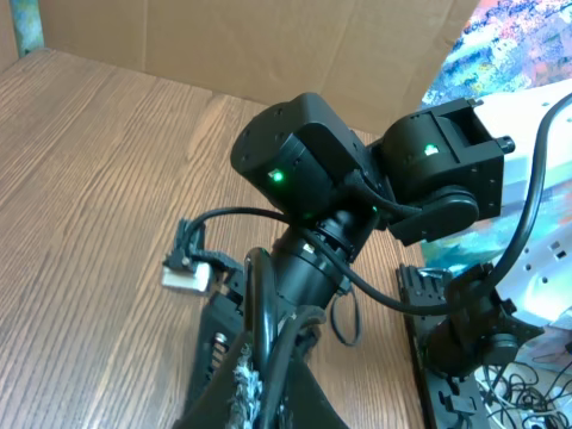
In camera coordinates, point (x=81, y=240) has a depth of 500 millimetres.
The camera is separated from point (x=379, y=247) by 654 millimetres.
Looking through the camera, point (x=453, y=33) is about 769 millimetres away.
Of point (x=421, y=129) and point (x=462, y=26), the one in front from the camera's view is point (x=421, y=129).
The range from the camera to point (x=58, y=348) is 400 millimetres.
